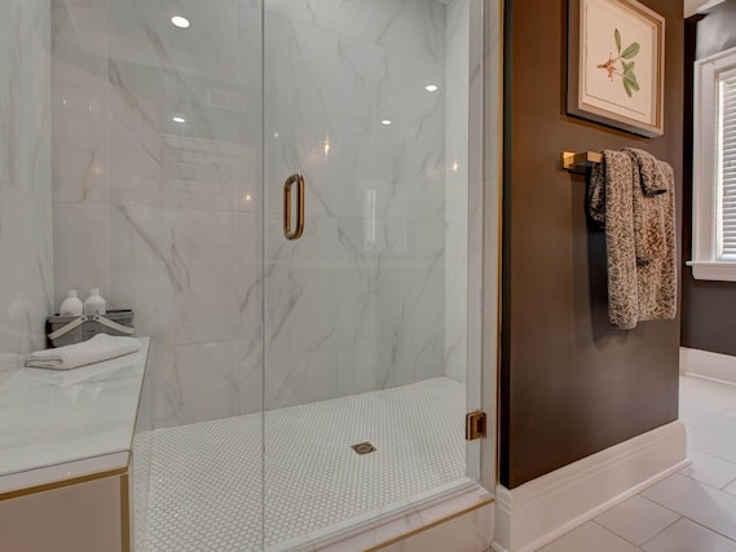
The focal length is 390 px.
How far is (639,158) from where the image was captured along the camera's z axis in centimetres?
141

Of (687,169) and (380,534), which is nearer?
(380,534)

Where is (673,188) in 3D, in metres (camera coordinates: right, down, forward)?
(1.24, -0.36, 1.56)

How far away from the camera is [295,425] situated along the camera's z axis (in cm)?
200

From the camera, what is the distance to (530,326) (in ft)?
4.20

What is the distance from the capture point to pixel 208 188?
6.54 ft

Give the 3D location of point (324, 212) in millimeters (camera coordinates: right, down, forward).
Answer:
(-239, -350, 2189)

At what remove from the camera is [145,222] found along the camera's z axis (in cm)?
188

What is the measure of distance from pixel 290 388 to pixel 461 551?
121cm

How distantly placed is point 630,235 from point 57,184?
2248mm

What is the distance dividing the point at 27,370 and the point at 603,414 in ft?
6.32

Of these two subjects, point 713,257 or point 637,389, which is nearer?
point 637,389

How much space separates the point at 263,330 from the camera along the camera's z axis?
2.12 metres

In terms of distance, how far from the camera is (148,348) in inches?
63.6

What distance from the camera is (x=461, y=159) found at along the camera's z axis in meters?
2.41

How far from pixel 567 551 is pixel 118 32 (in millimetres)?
2688

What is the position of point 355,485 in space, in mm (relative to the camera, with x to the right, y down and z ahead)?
(-45, 774, 1459)

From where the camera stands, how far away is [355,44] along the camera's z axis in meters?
2.29

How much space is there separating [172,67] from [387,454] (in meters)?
2.03

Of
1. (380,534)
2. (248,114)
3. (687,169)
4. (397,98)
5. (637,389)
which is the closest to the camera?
(380,534)

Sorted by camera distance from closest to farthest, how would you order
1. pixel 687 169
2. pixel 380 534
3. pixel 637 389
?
pixel 380 534 < pixel 637 389 < pixel 687 169

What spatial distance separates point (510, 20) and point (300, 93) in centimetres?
123
